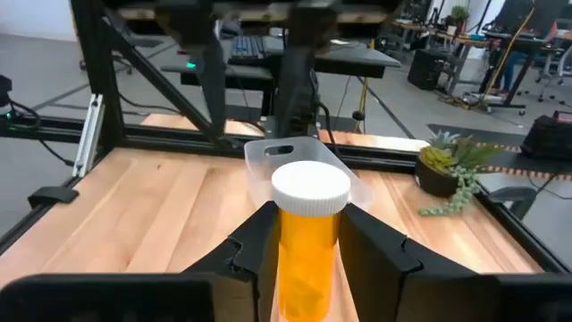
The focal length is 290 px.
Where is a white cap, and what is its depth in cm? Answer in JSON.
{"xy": [310, 183], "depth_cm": 9.6}
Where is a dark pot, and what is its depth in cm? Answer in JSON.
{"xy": [440, 184], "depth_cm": 52.8}
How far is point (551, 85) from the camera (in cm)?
464.9
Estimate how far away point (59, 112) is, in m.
2.546
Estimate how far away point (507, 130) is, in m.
3.371
